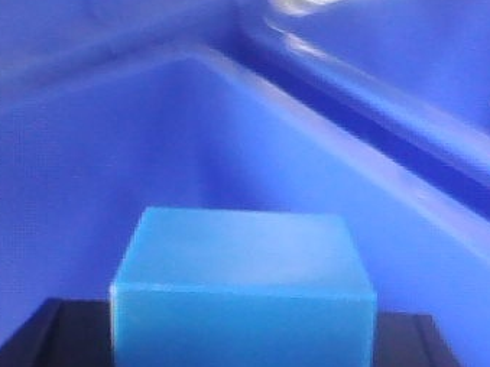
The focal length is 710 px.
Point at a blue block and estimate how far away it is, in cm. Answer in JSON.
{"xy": [243, 308], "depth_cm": 9.4}
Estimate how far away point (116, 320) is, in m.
0.095
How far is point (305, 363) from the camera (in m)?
0.095
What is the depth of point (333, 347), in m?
0.094
